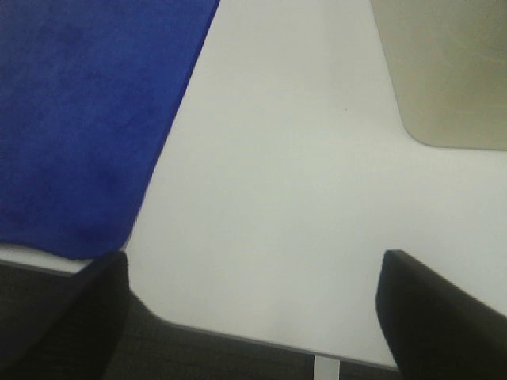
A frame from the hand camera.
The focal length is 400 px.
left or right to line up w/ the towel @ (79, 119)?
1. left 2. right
1
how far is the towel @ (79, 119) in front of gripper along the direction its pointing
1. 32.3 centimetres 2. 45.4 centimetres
1
